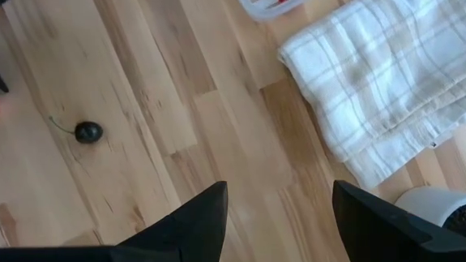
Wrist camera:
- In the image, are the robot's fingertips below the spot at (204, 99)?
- yes
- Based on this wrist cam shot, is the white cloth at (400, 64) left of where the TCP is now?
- no
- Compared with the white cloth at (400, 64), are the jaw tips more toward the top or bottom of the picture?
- bottom
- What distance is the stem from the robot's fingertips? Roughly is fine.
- 12 inches
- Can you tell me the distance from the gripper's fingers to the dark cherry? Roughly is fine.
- 10 inches
